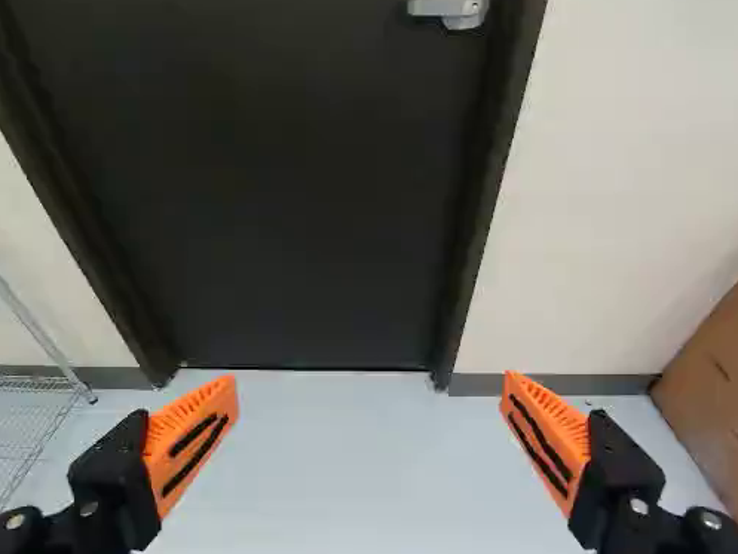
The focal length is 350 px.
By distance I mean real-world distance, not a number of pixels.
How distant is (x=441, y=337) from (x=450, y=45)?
29.91 inches

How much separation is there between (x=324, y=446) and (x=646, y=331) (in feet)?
3.328

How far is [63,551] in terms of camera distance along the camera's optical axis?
0.094m

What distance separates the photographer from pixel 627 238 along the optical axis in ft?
2.886

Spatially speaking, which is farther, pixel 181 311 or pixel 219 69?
pixel 181 311

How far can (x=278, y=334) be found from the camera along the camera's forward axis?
119.1cm

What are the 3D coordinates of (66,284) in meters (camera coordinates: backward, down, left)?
(-1.025, 0.023, 0.888)

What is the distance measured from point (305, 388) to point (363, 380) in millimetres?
201

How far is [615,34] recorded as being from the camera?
0.667 metres

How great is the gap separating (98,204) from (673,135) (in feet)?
4.357

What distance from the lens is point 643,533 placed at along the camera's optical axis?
92mm

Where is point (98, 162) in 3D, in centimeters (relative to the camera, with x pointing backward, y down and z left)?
(-85.1, -26.9, 64.1)

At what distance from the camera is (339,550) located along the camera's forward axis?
80.7 centimetres

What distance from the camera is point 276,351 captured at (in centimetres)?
123.3

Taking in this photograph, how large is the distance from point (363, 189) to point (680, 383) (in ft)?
3.612

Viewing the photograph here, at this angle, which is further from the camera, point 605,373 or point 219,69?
point 605,373

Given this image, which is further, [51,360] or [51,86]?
[51,360]

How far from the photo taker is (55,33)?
70.1cm

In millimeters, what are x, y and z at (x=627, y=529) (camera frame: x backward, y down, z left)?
(-93, 71, -72)

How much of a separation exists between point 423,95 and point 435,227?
0.309 metres

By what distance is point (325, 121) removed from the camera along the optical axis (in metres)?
0.784
